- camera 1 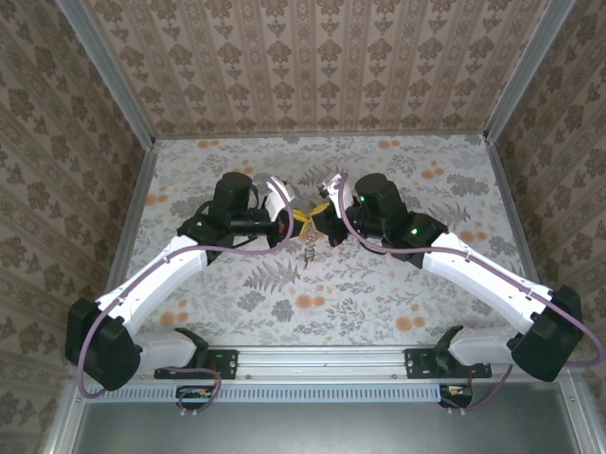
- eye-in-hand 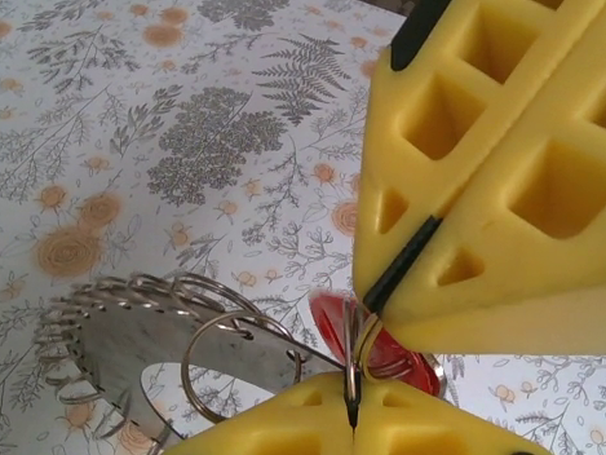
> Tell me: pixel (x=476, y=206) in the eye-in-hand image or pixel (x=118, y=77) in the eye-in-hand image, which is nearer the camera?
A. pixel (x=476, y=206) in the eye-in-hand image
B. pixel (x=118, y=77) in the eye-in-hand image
A.
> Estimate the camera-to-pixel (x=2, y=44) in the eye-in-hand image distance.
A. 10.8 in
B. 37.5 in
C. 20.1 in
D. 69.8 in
C.
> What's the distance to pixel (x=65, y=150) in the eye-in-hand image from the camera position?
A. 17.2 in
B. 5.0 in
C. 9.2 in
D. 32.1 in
A.
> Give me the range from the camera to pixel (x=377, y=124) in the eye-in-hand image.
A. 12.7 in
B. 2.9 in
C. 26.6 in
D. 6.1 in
B.
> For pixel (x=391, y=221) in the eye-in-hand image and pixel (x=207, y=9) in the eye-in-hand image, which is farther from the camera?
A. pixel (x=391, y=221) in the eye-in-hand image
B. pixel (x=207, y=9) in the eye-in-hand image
B.
